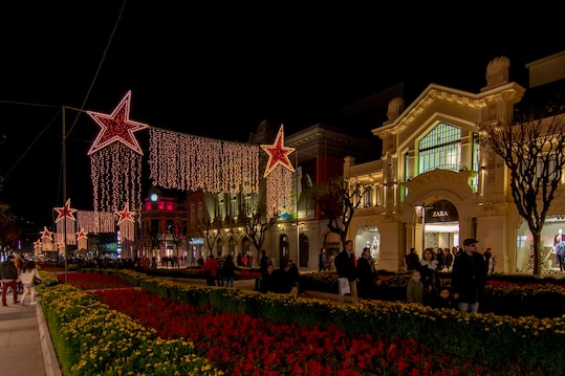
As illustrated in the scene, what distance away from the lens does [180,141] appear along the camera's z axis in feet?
51.5

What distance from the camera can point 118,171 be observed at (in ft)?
65.8

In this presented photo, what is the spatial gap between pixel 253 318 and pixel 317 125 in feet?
102

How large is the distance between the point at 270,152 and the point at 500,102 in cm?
1911

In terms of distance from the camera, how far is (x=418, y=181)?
29802mm

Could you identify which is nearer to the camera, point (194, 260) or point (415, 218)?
point (415, 218)

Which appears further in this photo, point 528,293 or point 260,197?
point 260,197

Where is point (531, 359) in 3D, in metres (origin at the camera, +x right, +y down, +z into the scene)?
(3.44, 2.37, 5.64)

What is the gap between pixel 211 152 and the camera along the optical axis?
698 inches

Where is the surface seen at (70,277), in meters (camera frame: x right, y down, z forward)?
(-12.47, 5.24, 23.03)

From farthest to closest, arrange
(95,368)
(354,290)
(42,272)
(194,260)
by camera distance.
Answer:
(194,260) → (42,272) → (354,290) → (95,368)

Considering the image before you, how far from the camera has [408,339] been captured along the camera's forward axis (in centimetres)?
684

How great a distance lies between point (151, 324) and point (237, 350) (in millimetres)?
2625

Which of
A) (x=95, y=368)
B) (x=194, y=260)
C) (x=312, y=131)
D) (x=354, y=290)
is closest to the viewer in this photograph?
(x=95, y=368)

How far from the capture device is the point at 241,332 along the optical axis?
22.4 ft

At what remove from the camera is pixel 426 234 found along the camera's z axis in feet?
102

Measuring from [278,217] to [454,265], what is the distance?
33254mm

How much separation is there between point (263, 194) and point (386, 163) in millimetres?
14754

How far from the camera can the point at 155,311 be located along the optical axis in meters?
9.36

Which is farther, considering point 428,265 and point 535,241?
point 535,241

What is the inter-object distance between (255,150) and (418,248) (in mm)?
17362

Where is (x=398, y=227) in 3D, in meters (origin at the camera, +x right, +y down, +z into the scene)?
(9.19, 3.15, 31.87)

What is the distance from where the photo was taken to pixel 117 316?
23.9 ft
